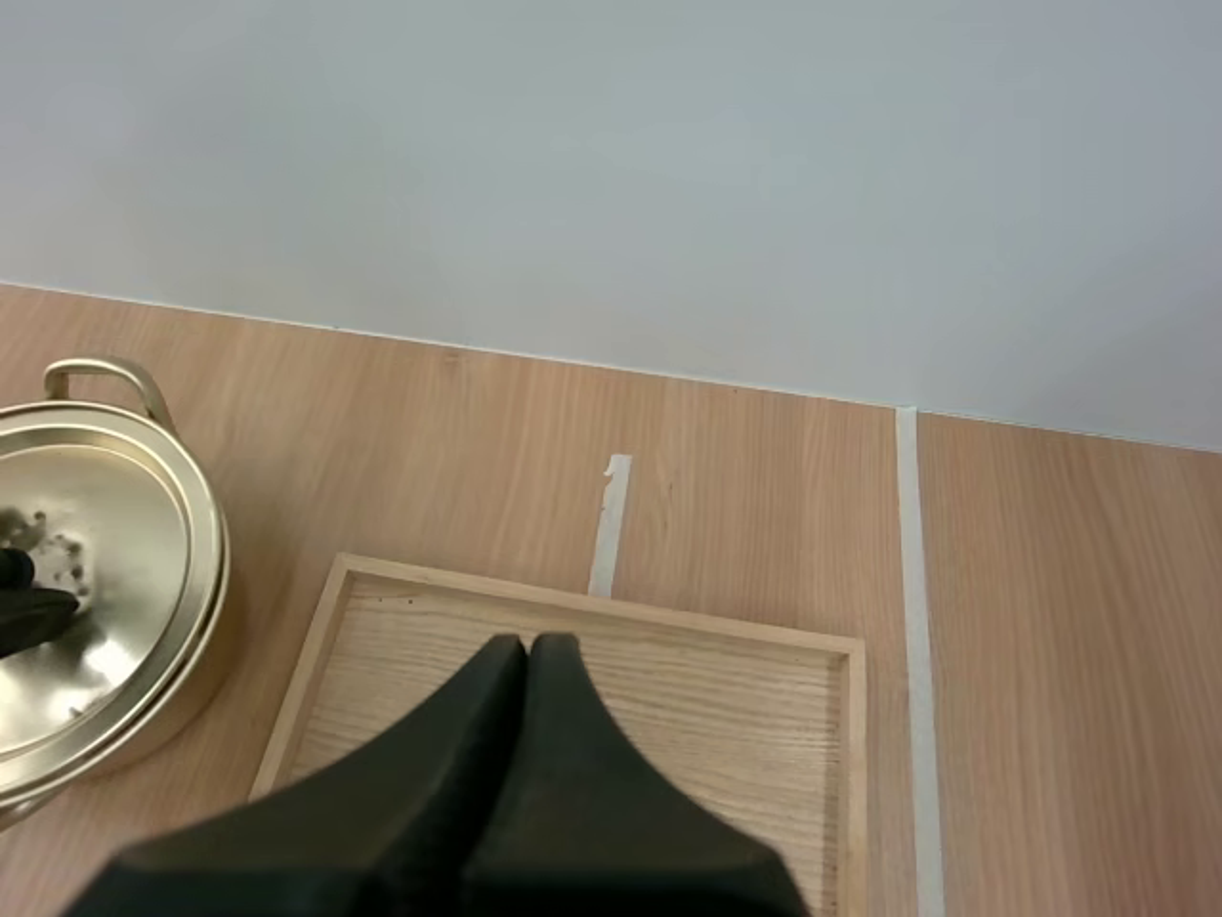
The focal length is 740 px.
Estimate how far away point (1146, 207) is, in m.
0.30
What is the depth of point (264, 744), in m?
0.34
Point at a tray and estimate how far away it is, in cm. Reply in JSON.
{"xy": [575, 591], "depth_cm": 38.5}
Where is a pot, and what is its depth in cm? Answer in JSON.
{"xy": [113, 574], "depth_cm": 30.7}
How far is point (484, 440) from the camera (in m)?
0.43
